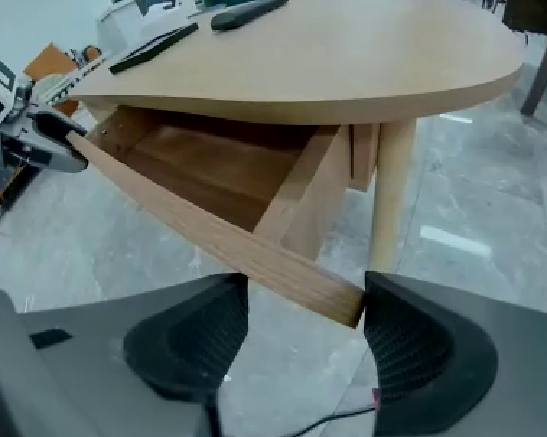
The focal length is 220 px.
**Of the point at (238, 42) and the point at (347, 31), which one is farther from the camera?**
point at (238, 42)

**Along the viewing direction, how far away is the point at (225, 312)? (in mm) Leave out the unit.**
87

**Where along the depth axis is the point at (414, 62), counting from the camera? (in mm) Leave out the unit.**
85

